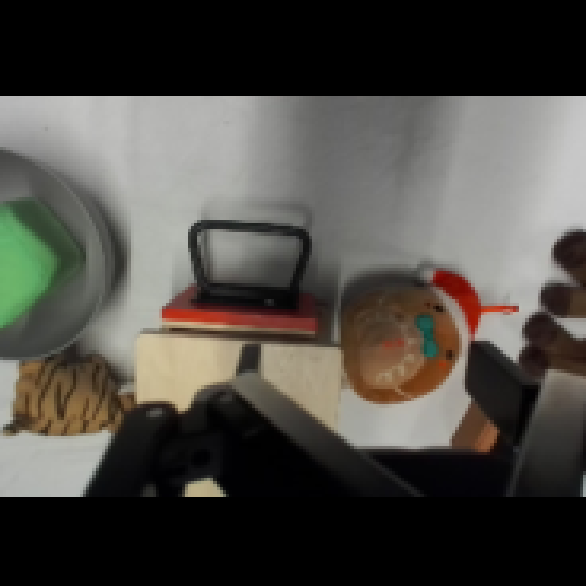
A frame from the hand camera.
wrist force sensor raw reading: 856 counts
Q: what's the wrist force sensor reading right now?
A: The wrist force sensor reads 856 counts.
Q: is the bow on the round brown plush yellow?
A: no, it's teal
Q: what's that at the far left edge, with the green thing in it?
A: It's a grey bowl, partly cut off by the edge of the picture.
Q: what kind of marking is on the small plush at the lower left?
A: dark tiger-like stripes
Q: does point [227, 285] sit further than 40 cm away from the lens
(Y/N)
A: N
